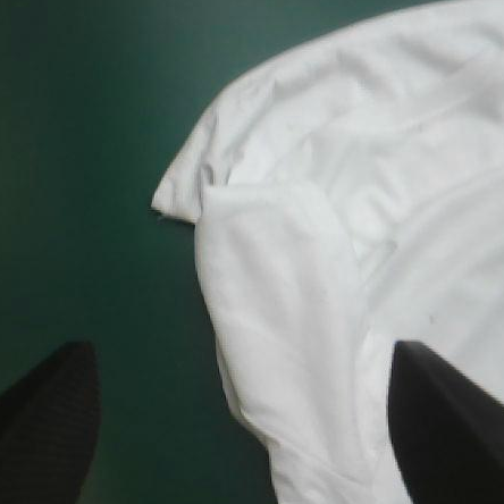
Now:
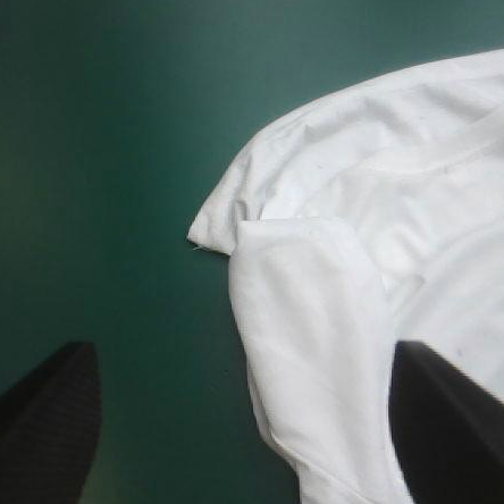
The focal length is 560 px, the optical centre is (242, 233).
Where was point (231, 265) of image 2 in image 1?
[196, 234]
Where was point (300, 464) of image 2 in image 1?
[270, 440]
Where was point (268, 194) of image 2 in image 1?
[235, 157]
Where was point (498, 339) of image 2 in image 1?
[471, 304]
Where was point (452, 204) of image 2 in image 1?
[426, 164]
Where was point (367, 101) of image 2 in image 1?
[339, 54]
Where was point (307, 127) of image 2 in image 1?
[276, 83]
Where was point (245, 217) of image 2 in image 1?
[211, 182]
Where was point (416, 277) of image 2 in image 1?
[388, 242]
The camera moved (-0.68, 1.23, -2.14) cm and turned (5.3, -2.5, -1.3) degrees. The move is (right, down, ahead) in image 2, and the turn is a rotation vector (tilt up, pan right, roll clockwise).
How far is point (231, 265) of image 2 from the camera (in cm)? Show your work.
Same point in image 1: (196, 234)
Lens distortion: small
Corrected for the turn = (196, 234) rotated by (-5.3, 2.5, 1.3) degrees = (220, 285)
Parallax in y = 285 − 265 = 20 px
Pixels from centre = 285 − 233 = 52 px
Depth = (focal length × move down − pixels from centre × move ahead) ÷ parallax = (560 × 1.23 − 52 × (-2.14)) ÷ 20 = (688.8 − (-111.28)) ÷ 20 = 800.08 ÷ 20 = 40.0 cm
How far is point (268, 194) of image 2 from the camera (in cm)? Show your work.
Same point in image 1: (235, 157)
Lens distortion: small
Corrected for the turn = (235, 157) rotated by (-5.3, 2.5, 1.3) degrees = (261, 209)
Parallax in y = 209 − 194 = 15 px
Pixels from centre = 209 − 233 = -24 px
Depth = (focal length × move down − pixels from centre × move ahead) ÷ parallax = (560 × 1.23 − (-24) × (-2.14)) ÷ 15 = (688.8 − 51.36) ÷ 15 = 637.44 ÷ 15 = 42.5 cm
